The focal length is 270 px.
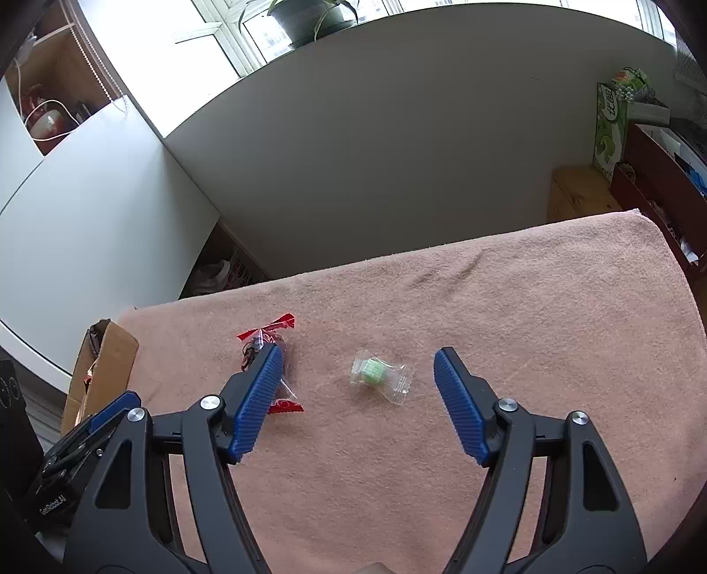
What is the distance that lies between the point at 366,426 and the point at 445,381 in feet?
0.261

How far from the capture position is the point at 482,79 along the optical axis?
0.403 meters

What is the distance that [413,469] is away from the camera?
125mm

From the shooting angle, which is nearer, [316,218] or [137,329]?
[137,329]

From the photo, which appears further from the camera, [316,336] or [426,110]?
[426,110]

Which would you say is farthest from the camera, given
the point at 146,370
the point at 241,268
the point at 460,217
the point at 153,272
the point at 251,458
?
the point at 241,268

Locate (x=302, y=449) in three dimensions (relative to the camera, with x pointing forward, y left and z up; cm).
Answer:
(15.6, 3.5, -11.6)

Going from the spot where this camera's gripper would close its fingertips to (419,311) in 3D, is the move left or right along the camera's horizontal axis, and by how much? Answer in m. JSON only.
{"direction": "right", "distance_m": 0.044}

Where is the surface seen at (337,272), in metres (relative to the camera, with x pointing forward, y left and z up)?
(0.239, 0.015, 0.006)

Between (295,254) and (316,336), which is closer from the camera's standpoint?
(316,336)

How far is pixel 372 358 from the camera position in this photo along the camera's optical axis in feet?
0.577

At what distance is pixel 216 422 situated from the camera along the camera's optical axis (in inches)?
2.64

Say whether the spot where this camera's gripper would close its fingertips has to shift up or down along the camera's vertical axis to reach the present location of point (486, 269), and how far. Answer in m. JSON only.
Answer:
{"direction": "up", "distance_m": 0.043}

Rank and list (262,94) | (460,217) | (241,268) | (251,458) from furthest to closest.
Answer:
(241,268) > (460,217) > (262,94) > (251,458)

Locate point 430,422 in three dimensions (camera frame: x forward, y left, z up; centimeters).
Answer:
(13.9, -4.4, -8.4)

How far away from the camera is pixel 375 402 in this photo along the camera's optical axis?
0.523ft

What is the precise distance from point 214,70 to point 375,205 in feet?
3.202

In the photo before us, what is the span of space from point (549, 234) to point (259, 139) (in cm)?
63.2

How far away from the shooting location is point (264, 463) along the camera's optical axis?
0.513 feet

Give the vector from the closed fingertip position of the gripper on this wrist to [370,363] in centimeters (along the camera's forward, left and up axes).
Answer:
(3.6, -0.8, -1.7)

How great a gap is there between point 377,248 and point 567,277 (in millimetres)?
703

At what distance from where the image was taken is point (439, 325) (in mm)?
173

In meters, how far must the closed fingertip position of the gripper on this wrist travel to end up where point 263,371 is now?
0.050

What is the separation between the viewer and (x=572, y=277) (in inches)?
5.81

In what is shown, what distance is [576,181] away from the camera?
18.87 inches

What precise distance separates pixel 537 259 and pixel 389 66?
1.585 feet

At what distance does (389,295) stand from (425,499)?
145mm
